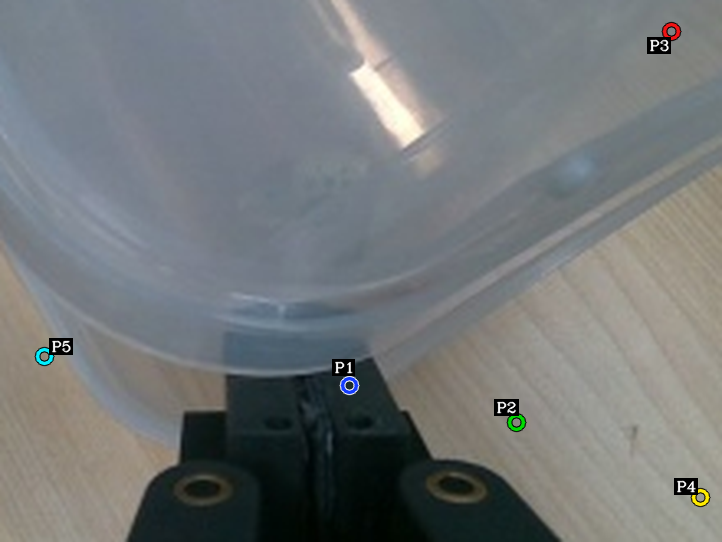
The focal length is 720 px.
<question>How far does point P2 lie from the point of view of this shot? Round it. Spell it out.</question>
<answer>twenty-four centimetres</answer>
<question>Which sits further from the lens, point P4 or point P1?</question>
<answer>point P4</answer>
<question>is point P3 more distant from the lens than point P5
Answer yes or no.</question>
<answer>yes</answer>
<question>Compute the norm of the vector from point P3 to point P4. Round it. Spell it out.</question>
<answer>sixteen centimetres</answer>
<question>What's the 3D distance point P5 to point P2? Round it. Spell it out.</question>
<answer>sixteen centimetres</answer>
